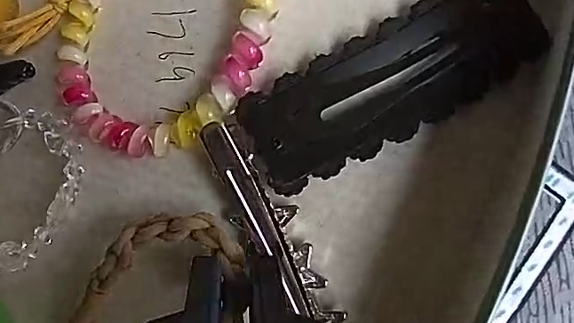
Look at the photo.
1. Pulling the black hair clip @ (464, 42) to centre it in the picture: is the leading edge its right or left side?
Left
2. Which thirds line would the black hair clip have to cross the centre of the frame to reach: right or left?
Left
